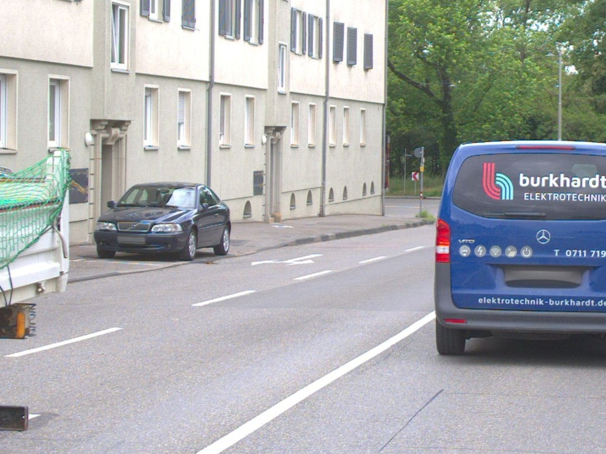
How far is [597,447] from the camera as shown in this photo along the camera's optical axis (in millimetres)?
9787

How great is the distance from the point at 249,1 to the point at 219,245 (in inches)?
641

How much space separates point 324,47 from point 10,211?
166 feet

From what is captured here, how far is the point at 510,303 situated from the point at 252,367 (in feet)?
6.93

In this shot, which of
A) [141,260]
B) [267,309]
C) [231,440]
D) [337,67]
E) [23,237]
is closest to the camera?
[23,237]

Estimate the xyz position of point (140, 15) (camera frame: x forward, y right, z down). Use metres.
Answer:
(37.44, -3.53, -4.56)

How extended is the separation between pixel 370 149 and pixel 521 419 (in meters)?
57.3

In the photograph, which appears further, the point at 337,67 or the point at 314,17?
the point at 337,67

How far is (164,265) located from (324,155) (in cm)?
2980

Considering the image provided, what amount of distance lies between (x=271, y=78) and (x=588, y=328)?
122ft

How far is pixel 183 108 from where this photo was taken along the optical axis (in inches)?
1638

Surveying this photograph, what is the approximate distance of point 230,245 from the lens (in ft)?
110

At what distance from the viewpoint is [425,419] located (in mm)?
10904

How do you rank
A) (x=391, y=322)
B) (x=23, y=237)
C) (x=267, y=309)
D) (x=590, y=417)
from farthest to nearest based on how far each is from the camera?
(x=267, y=309)
(x=391, y=322)
(x=590, y=417)
(x=23, y=237)

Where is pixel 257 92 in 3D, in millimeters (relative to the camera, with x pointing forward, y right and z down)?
(48967, -1289, -3813)

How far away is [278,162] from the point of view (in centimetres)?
5188

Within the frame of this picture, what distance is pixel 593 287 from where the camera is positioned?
44.2 ft

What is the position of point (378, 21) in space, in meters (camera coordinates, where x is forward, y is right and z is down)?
(68.41, 3.02, -8.11)

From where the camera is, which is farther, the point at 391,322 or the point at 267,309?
the point at 267,309

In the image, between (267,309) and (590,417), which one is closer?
(590,417)

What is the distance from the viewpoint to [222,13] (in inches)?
1758

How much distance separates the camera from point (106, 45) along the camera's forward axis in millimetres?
35627

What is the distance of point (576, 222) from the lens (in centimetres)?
1343
